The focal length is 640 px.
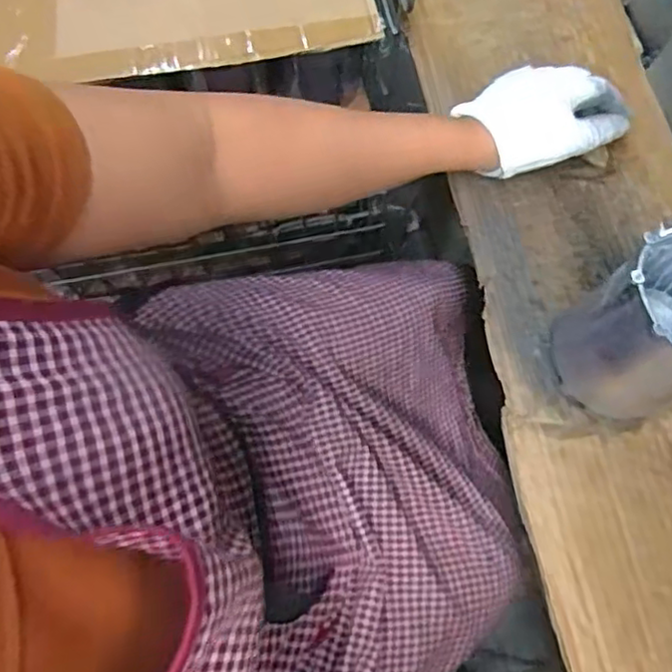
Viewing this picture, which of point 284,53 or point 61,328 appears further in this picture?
point 284,53

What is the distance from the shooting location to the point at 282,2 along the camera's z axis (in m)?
0.62

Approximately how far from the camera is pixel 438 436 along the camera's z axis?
74.7 centimetres

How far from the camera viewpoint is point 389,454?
619 mm

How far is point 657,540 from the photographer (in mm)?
454

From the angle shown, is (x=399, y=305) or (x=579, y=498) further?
(x=399, y=305)

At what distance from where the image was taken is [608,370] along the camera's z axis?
0.42 m

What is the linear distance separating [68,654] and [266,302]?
1.266 feet

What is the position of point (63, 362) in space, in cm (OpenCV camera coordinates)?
(-11.3, 0.9, 28.2)

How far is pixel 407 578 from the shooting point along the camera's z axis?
1.929ft

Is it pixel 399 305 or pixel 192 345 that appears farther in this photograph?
pixel 399 305

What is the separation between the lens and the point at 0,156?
0.26 meters

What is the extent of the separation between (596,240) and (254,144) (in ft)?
0.94

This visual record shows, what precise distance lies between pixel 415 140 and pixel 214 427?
10.09 inches

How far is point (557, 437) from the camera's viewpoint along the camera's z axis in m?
0.47

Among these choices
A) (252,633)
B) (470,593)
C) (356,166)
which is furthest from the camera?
(470,593)

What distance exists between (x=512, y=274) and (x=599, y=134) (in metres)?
0.13

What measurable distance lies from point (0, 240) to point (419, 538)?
44.9 cm

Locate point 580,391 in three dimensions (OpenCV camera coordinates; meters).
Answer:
(0.172, 0.037, 0.454)

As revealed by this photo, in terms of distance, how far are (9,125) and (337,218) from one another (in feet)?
2.22

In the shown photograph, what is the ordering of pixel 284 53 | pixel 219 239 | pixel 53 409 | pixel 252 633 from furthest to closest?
pixel 219 239, pixel 284 53, pixel 252 633, pixel 53 409

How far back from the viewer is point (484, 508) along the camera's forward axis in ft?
2.23

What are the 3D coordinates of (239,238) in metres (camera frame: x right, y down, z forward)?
(-0.138, -0.144, 0.929)
